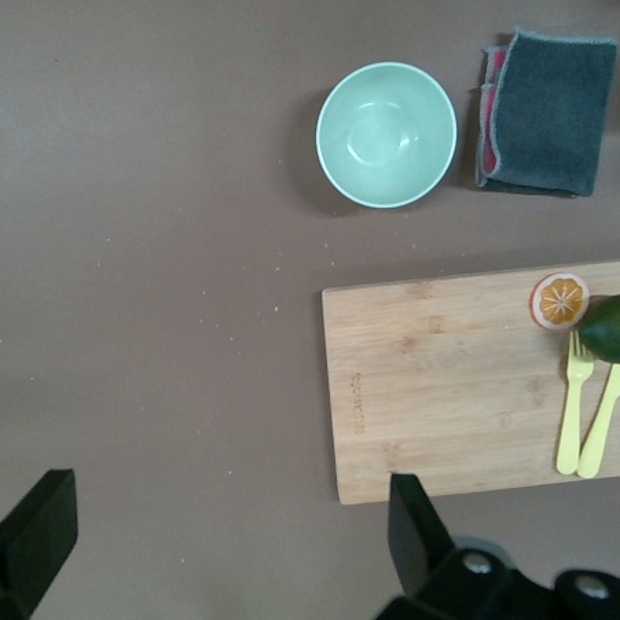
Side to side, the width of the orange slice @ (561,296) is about 5 centimeters.
